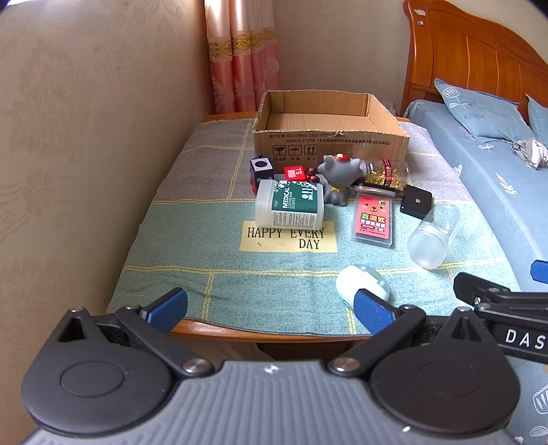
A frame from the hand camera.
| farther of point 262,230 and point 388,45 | Point 388,45. |
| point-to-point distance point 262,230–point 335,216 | 10.2 cm. |
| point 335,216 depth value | 34.7 cm. |
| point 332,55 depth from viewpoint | 111.5 cm. |
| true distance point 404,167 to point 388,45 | 121.1 cm. |
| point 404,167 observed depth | 35.3 cm. |
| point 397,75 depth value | 113.8 cm. |
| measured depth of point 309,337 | 23.7 cm. |
